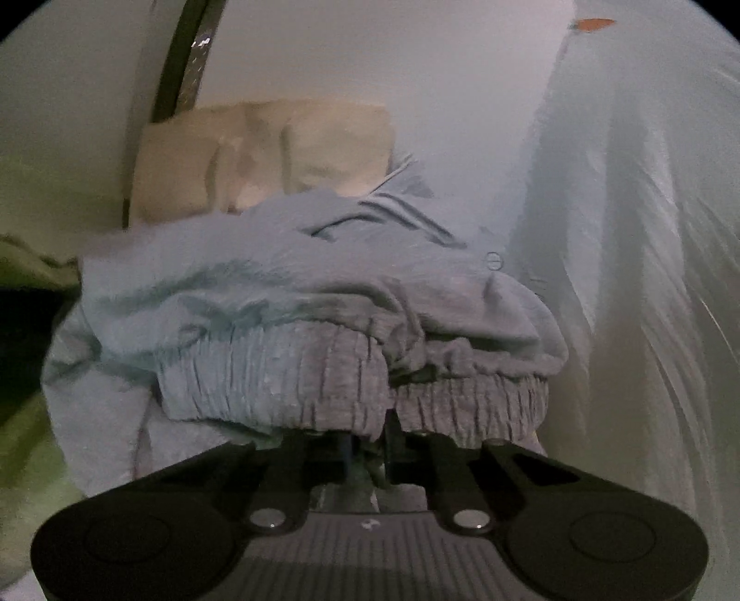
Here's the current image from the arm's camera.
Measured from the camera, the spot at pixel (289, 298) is 15 centimeters away.
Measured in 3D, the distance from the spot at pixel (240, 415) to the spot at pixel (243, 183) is 19 centimeters.
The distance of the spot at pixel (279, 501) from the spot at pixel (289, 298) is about 11 centimeters.
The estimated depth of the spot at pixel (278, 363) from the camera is 15 centimeters.
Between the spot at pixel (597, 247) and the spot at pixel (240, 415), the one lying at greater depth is the spot at pixel (597, 247).
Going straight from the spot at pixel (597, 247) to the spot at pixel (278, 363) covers 42 centimeters.
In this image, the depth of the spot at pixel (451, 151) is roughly 37 centimeters.
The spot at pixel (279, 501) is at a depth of 6 centimeters.
